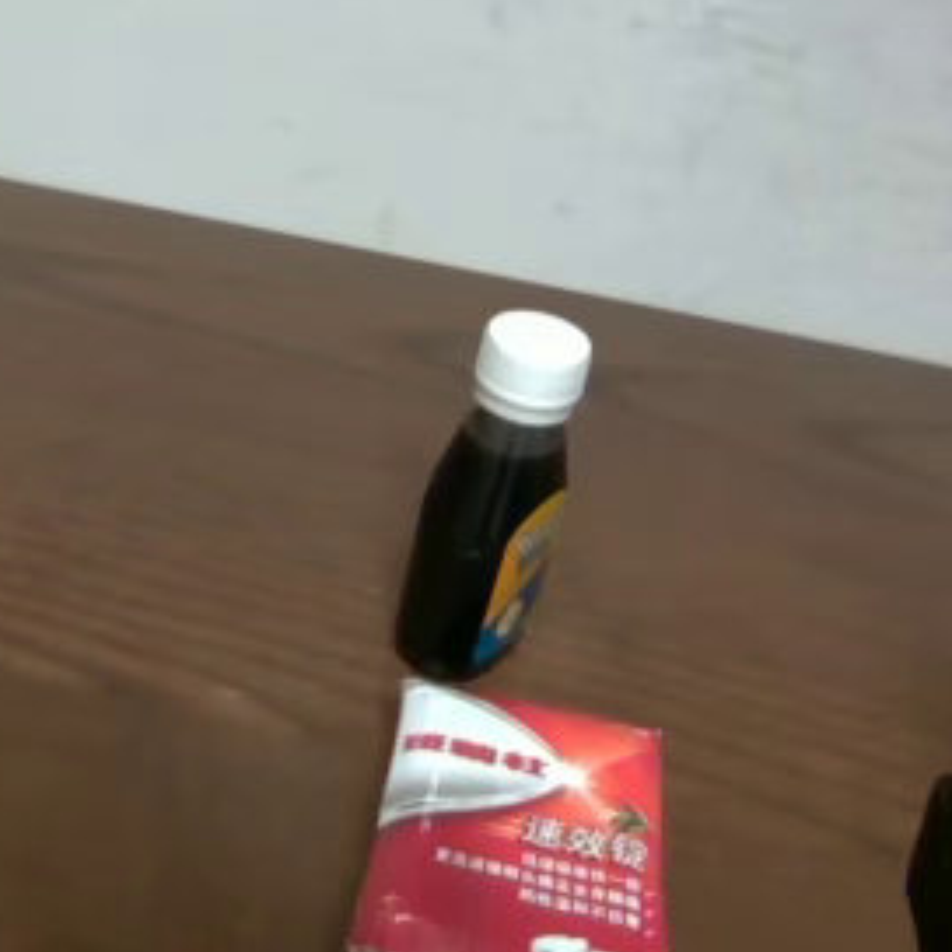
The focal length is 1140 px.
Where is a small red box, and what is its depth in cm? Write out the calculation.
Position in the image: (505, 943)
Edge pixels: (371, 853), (662, 911)
Size in pixels = √((662 − 371)² + (911 − 853)²) = 297 px
True size ≈ 6.5 cm
Depth = focal length × true size ÷ size in pixels = 1140 × 6.5 ÷ 297 = 24.9 cm
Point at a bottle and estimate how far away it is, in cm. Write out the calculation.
Position in the image: (491, 509)
Edge pixels: (432, 482), (557, 513)
Size in pixels = √((557 − 432)² + (513 − 482)²) = 129 px
True size ≈ 3.7 cm
Depth = focal length × true size ÷ size in pixels = 1140 × 3.7 ÷ 129 = 32.7 cm
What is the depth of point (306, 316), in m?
0.543
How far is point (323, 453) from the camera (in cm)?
44.9
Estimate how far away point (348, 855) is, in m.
0.292
